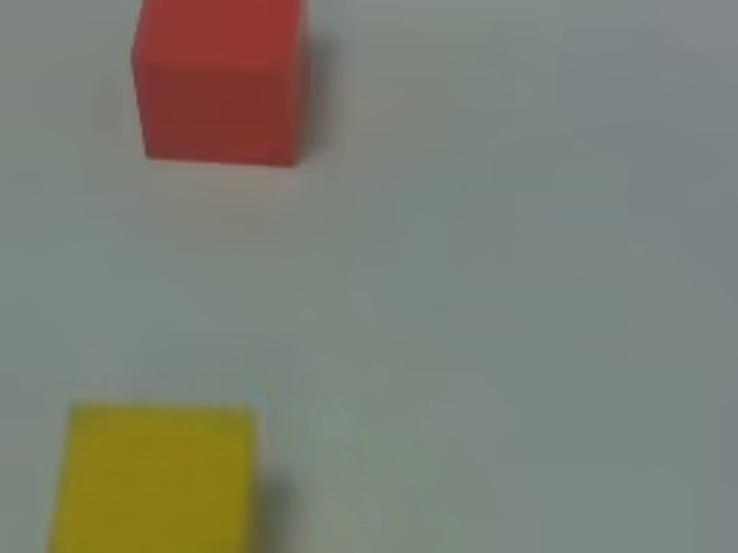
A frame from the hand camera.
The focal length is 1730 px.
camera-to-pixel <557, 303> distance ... 448 mm
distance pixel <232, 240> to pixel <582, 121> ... 105 mm
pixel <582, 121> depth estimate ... 486 mm
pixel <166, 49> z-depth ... 439 mm
